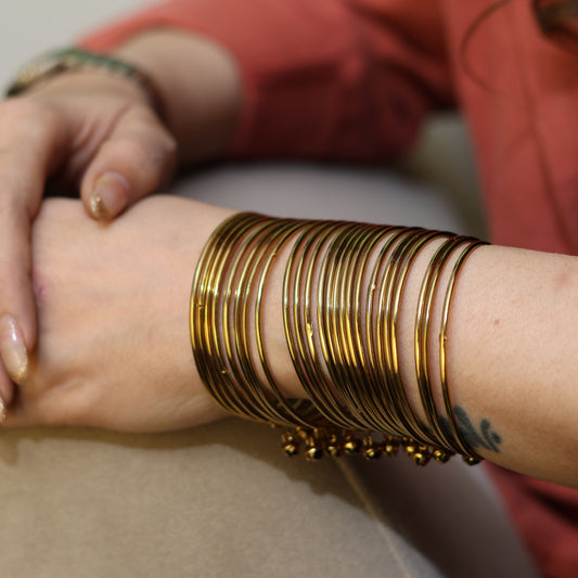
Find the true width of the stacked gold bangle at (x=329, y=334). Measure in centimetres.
Around 7.0 cm.
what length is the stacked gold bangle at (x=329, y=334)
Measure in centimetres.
Around 10.3 cm.
